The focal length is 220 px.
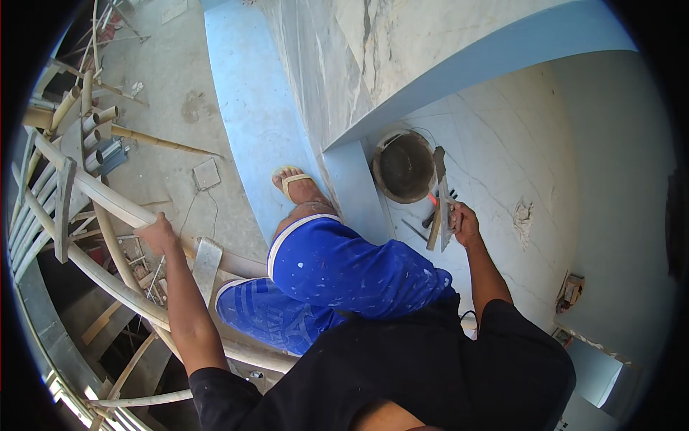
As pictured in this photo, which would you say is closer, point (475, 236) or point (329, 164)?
point (475, 236)

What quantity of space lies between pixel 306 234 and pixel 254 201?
496 mm

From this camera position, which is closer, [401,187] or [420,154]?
[420,154]

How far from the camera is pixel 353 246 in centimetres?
34.1

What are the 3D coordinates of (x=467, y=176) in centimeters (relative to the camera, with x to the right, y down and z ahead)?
(62.0, -24.4, 98.4)

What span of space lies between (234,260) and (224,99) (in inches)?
22.86

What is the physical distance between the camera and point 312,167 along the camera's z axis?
757 millimetres

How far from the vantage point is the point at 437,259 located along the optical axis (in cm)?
103.6

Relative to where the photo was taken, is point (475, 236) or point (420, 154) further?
point (420, 154)

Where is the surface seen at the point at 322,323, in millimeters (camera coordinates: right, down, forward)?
(-53, 236, 492)

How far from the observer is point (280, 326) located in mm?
444

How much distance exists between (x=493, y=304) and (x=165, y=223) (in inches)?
29.23

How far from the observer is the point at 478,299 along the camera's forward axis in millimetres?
434

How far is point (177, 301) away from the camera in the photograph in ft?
1.014

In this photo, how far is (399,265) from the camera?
1.196 ft

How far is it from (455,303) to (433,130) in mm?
767

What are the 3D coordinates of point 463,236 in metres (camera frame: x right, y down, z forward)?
(0.327, 0.034, 0.551)

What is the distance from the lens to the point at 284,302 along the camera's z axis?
18.44 inches

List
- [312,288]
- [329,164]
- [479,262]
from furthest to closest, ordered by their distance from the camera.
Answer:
[329,164] → [479,262] → [312,288]

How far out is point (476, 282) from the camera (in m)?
0.461

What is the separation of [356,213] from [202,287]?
0.482 meters

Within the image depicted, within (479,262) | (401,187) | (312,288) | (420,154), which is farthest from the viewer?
(401,187)

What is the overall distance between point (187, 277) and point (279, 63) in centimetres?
76.9
